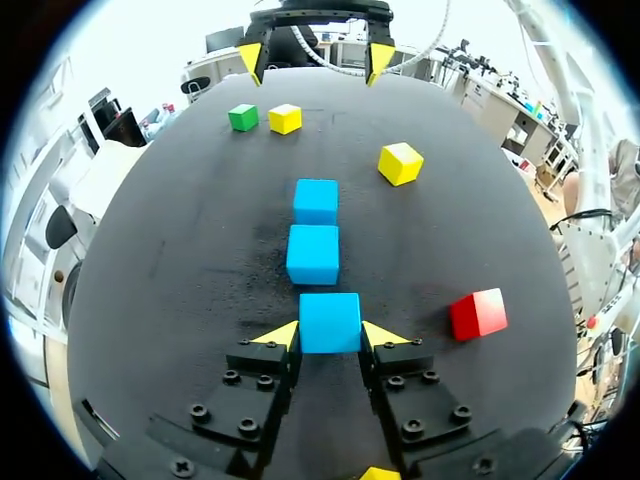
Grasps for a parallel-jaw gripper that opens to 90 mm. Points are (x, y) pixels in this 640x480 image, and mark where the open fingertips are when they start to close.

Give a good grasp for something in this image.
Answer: [[364, 155], [431, 176]]

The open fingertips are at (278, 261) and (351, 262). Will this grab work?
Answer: Yes

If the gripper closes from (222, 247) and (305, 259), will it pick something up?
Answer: No

